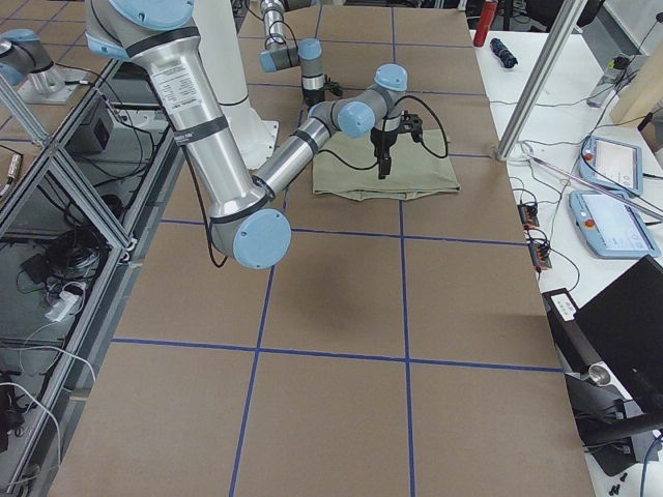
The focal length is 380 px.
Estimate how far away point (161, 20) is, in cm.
53.4
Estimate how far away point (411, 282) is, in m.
1.146
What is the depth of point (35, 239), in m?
2.100
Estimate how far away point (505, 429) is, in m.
0.913
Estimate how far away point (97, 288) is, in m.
1.935
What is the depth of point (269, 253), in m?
0.724
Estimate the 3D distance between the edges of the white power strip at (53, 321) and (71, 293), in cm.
16.0
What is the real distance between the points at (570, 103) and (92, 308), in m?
2.523
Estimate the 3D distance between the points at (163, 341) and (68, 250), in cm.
140.1
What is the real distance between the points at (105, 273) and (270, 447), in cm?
153.8
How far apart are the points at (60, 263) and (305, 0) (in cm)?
174.6
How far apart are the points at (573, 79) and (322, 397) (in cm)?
201.6
